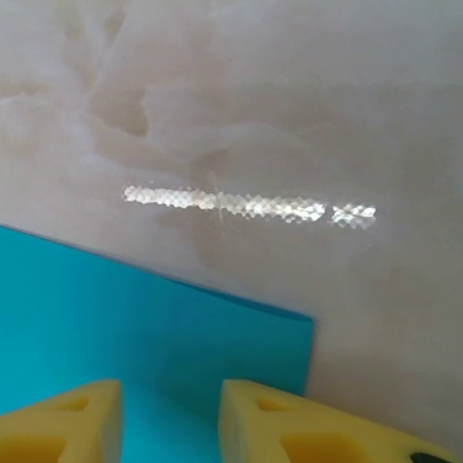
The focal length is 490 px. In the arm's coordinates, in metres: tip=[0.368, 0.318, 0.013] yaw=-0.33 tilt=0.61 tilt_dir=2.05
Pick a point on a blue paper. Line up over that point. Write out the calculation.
Blue paper: pixel (43, 318)
Going straight down, the gripper lands at: (181, 396)
Offset right in the picture ≈ -0.035 m
Offset up in the picture ≈ 0.012 m
Picture right, in the arm's axes = (cos(yaw), sin(yaw)) = (cos(-0.33), sin(-0.33)) = (0.946, -0.324)
Picture up, in the arm's axes = (-sin(yaw), cos(yaw)) = (0.324, 0.946)
Move = offset right × picture right + offset up × picture up = -0.035 × (0.946, -0.324) + 0.012 × (0.324, 0.946) = (-0.029, 0.023) m
Goal = tip + move = (0.368, 0.318) + (-0.029, 0.023) = (0.339, 0.341) m
Distance to move = √((-0.029)² + 0.023²) = 0.037 m
Already lined up (within 0.02 m)? 0.037 ≥ 0.02, so no
